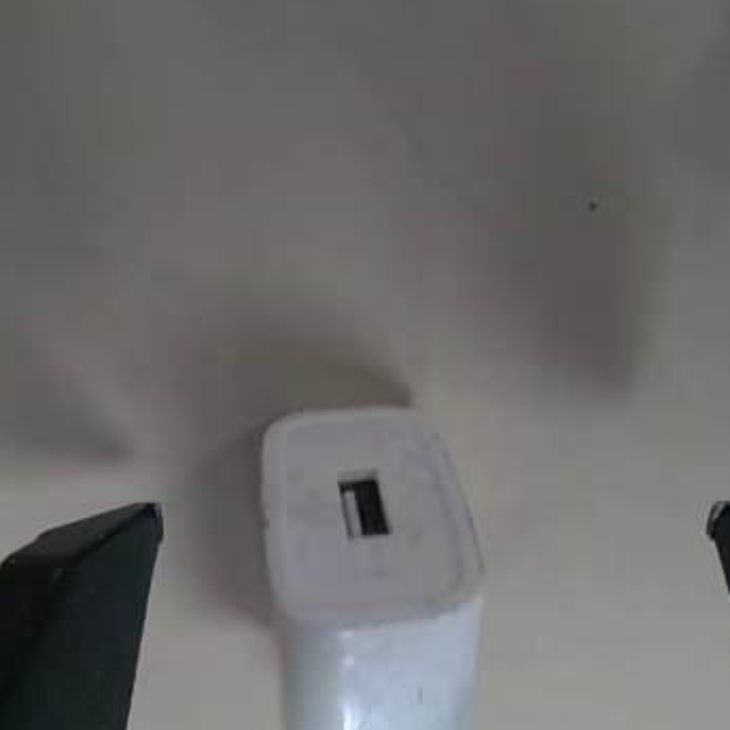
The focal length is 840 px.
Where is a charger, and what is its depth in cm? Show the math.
Location: (372, 618)
Opposite edges: (281, 639), (481, 617)
Size in pixels = √((481 - 281)² + (639 - 617)²) = 201 px
Real size ≈ 2.3 cm
Distance = focal length · real size / size in pixels = 840 · 2.3 / 201 = 9.6 cm
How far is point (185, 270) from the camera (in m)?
0.097
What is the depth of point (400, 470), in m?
0.102
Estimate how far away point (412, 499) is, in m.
0.099
